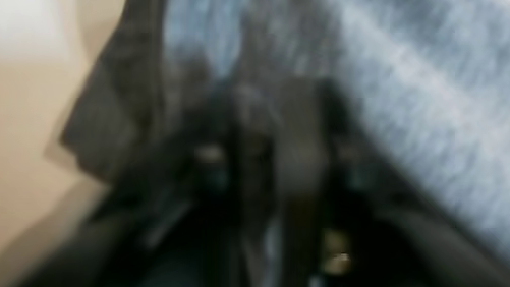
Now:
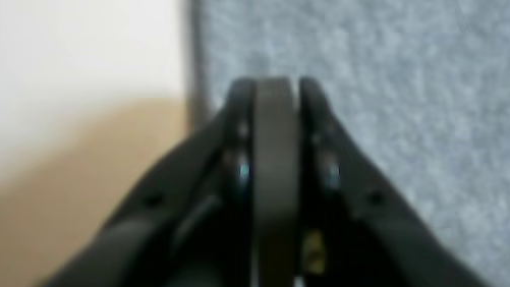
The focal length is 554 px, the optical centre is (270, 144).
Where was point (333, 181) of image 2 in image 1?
on the gripper
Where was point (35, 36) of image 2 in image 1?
out of view
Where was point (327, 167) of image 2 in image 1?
on the gripper
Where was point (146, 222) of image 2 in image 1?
on the gripper
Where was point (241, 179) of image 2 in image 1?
on the gripper
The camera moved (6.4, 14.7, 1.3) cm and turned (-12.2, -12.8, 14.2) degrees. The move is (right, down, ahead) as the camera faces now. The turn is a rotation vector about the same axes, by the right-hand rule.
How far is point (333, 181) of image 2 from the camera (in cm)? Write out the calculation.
Same point in image 1: it moves with the camera, so can't triangulate
Depth ≈ 9.1 cm
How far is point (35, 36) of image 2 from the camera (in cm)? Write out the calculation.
Same point in image 1: out of view, so can't triangulate
Depth ≈ 15.4 cm
